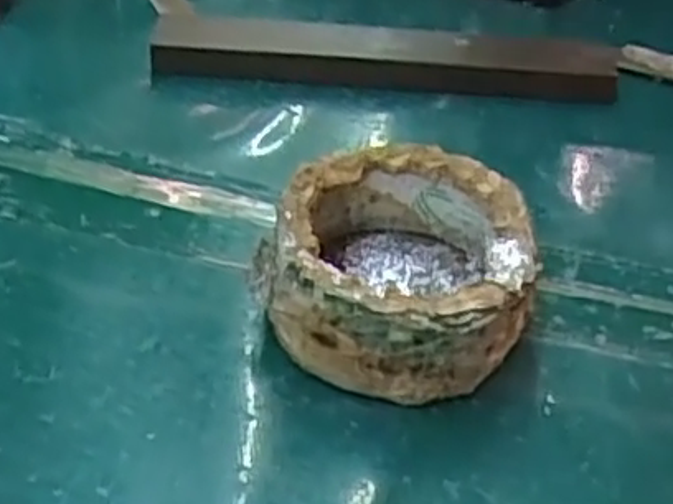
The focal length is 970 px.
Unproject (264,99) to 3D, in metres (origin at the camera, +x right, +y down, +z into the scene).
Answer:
(-0.032, -0.067, 0.429)

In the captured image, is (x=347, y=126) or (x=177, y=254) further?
(x=347, y=126)

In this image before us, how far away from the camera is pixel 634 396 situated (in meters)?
0.313

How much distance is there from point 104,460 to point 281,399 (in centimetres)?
5.6

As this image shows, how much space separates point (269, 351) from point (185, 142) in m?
0.117

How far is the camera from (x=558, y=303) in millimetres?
343

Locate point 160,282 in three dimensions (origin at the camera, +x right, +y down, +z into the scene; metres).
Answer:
(-0.061, 0.011, 0.336)

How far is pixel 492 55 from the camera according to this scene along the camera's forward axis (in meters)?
0.438

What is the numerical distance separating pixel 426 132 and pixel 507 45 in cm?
6.4

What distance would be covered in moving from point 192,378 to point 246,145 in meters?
0.126

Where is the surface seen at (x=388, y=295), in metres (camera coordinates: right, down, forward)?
(0.015, 0.013, 0.282)

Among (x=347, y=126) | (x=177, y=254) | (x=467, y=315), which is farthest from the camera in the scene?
(x=347, y=126)

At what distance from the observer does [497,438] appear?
29.8cm

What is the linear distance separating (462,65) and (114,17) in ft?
0.570

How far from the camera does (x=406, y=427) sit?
300 millimetres

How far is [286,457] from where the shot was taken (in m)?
0.289

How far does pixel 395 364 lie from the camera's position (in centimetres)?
29.5

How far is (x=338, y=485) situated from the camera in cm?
28.3

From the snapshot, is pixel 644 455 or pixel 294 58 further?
pixel 294 58

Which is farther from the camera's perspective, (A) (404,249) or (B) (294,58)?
(B) (294,58)

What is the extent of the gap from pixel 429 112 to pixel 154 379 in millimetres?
187

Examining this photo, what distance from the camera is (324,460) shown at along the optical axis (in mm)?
289

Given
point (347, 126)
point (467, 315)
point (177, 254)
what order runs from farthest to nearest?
point (347, 126) → point (177, 254) → point (467, 315)
